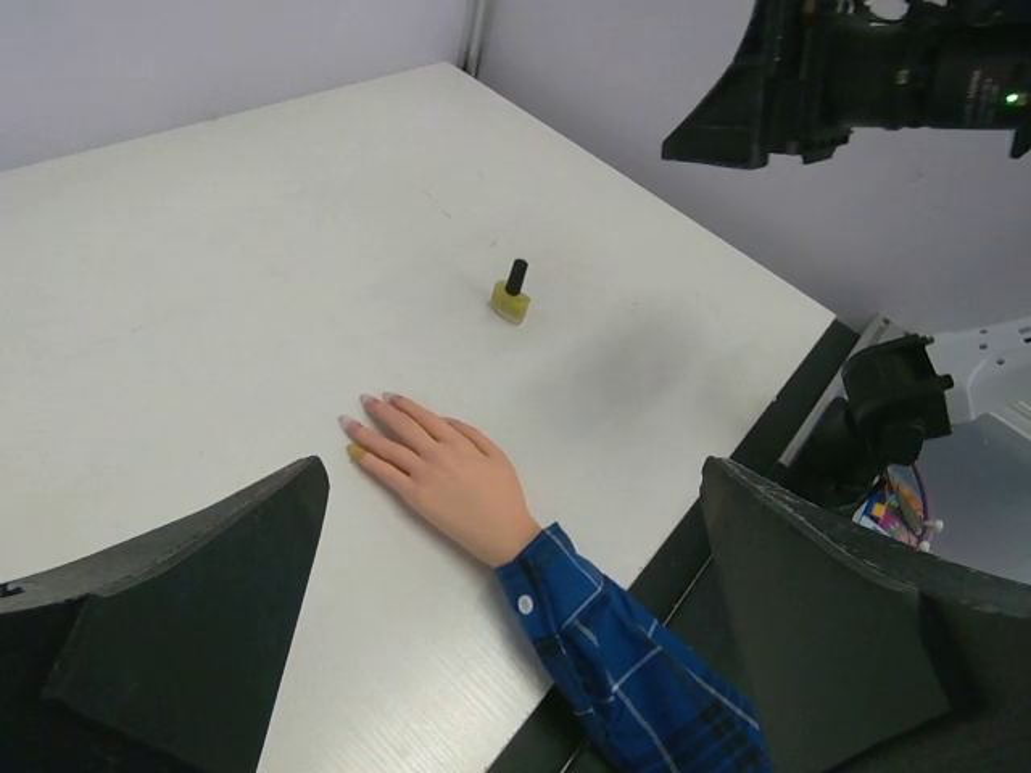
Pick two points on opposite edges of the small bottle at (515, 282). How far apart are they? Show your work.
True size ≈ 6.2 cm
Opposite edges: (504, 318), (523, 260)
Size in the image = √((523 − 504)² + (318 − 260)²) = 61 px
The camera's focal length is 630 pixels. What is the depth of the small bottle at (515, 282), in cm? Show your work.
Depth = focal length × true size / size in the image = 630 × 6.2 / 61 = 64.0 cm
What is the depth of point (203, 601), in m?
0.092
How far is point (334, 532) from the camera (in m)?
0.463
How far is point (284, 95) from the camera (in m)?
0.804
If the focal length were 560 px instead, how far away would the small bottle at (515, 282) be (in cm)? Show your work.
Depth = focal length × true size / size in the image = 560 × 6.2 / 61 = 56.9 cm
